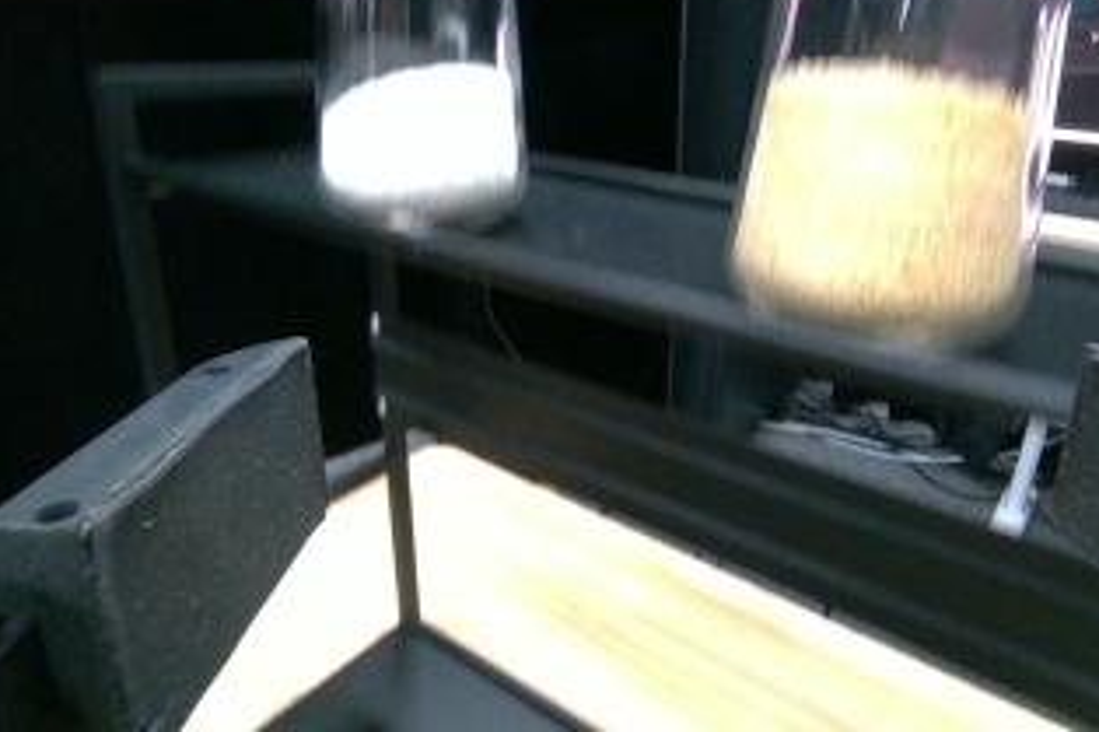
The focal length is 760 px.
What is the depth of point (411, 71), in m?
0.199
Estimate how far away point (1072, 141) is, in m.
1.815
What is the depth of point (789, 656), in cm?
41.2
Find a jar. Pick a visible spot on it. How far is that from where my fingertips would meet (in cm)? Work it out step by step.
Where the fingertips would meet: at (678, 356), depth ≈ 11.2 cm
Jar: at (421, 61), depth ≈ 19.9 cm
Ahead = object depth - fingertip depth = 19.9 - 11.2 = 8.7 cm
Right of the fingertips ≈ -6.0 cm
Down from the fingertips ≈ -7.2 cm
Total distance = sqrt(ahead^2 + right^2 + down^2) = sqrt(8.7^2 + (-6.0)^2 + (-7.2)^2) = 12.8 cm
